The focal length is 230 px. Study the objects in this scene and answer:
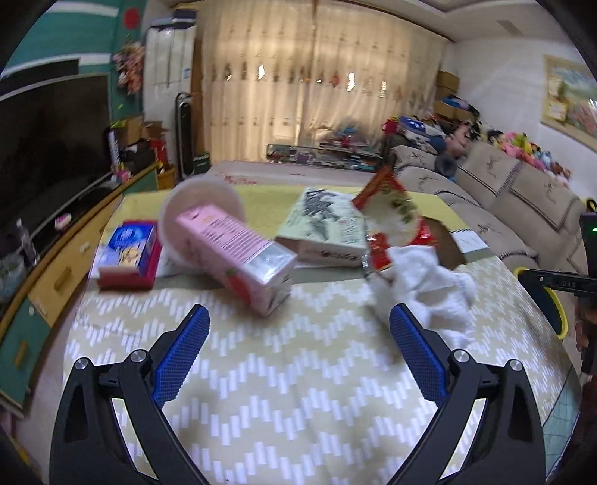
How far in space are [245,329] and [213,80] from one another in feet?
9.189

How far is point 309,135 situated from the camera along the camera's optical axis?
8.440 ft

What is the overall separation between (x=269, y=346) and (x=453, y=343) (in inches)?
5.75

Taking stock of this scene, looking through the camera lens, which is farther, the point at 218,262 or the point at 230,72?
the point at 230,72

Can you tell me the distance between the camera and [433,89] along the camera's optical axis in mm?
1993

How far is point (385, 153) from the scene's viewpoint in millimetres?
2254

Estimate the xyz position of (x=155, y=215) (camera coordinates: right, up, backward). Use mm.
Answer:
(-194, 43, -272)

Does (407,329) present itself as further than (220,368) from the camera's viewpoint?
No

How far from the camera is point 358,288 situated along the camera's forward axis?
221 mm

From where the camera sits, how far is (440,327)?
148mm

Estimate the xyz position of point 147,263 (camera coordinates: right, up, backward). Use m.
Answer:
(-0.149, -0.017, -0.194)

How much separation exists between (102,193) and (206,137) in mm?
1618

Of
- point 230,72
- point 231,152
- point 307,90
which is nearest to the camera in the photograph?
point 230,72

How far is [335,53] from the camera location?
187.9 cm

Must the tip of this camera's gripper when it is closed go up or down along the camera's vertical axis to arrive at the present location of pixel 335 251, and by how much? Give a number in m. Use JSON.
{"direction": "up", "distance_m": 0.030}

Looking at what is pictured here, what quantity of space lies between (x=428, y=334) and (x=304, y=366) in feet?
0.333

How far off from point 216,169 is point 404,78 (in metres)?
2.439

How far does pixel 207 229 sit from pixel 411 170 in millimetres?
1990

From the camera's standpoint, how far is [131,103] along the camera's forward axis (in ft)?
4.895

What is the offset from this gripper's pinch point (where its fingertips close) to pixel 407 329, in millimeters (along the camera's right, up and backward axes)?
(49, -2, 43)

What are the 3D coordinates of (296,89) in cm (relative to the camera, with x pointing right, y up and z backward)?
(0.0, 180.9, -220.4)

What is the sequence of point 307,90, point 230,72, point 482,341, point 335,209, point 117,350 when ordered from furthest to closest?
point 307,90
point 230,72
point 335,209
point 482,341
point 117,350

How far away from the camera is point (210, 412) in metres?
0.113

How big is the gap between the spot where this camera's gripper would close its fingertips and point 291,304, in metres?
0.070

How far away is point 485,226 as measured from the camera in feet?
3.208

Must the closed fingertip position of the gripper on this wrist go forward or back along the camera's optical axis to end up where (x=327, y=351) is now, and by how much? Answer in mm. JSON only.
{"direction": "forward", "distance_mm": 32}
